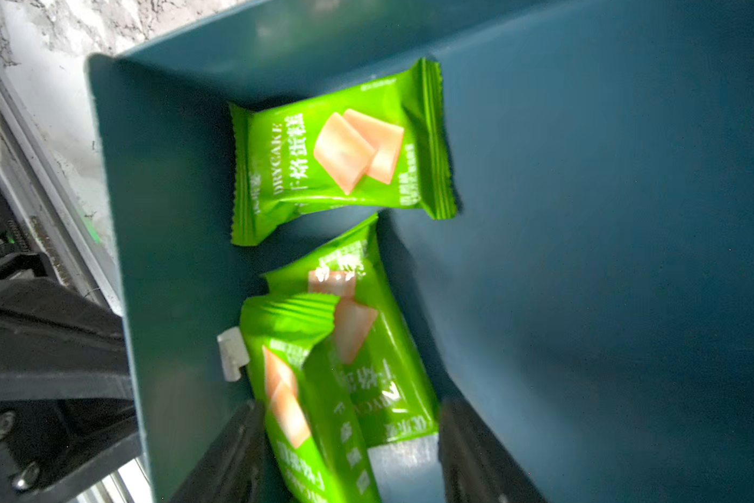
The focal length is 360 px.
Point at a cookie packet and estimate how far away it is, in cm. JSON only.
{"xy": [349, 147], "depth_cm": 13.1}
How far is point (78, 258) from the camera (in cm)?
30.3
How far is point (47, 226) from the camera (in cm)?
31.1
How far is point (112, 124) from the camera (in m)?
0.104
